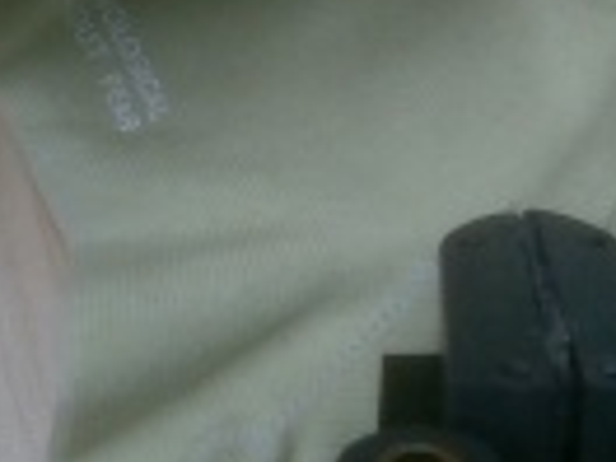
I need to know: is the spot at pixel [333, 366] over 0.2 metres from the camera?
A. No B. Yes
A
